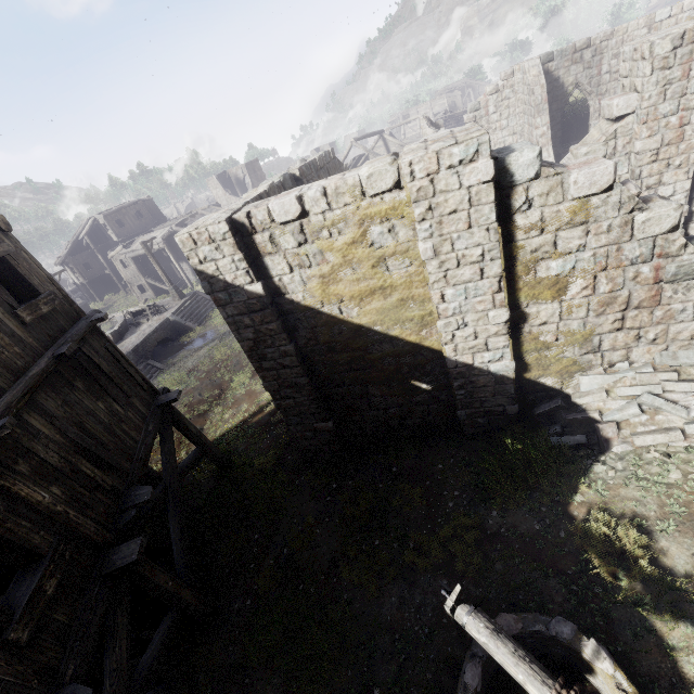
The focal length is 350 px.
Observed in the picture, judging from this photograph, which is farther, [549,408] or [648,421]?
[549,408]

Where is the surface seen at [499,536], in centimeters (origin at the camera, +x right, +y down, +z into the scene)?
(290, 360, 660)

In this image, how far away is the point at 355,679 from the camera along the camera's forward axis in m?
5.81

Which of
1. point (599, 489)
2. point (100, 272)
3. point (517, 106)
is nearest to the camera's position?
point (599, 489)

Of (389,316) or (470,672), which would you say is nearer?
(470,672)

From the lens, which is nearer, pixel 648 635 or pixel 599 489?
pixel 648 635

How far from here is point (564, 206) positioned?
575 centimetres

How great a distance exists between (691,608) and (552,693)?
3.05 metres

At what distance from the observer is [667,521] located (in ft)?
17.9

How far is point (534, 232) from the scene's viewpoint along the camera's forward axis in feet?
19.9

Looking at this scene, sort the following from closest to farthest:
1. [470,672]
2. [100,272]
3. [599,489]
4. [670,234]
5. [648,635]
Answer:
[470,672] → [648,635] → [670,234] → [599,489] → [100,272]

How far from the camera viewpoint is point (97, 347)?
842cm

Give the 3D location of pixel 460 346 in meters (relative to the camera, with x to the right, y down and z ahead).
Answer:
(2.39, -0.01, 7.31)

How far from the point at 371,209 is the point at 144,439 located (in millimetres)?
7553

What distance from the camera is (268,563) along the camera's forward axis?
8.65 meters

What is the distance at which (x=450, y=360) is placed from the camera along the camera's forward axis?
24.7ft

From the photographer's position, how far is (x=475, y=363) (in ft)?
24.7

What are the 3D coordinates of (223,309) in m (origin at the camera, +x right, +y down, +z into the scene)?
(-2.80, -0.85, 7.89)

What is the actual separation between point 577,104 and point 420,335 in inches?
964

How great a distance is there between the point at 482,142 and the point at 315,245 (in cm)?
330

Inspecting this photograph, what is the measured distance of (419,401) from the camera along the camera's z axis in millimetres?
8914

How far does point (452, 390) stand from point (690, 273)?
4.67 m

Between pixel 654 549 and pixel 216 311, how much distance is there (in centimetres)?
2603
